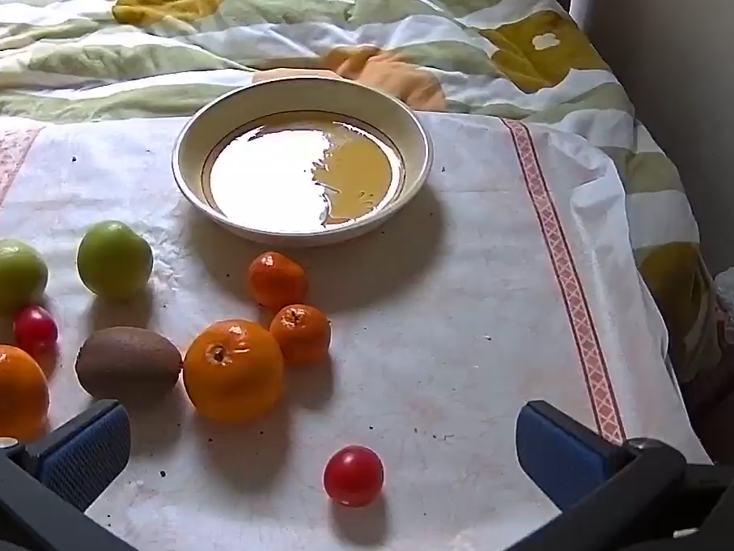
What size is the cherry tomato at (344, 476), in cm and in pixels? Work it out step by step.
Actual size ≈ 3.1 cm
Edges: (324, 476), (383, 476)
Size in the image = 383 - 324 = 59 px
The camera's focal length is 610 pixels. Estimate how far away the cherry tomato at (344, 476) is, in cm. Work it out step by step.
Depth = focal length * actual size / size in the image = 610 * 3.1 / 59 = 32.1 cm
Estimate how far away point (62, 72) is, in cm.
94.7
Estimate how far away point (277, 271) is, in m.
0.383
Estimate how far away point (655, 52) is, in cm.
104.8
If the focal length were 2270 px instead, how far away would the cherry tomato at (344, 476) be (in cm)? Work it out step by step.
Depth = focal length * actual size / size in the image = 2270 * 3.1 / 59 = 119.3 cm
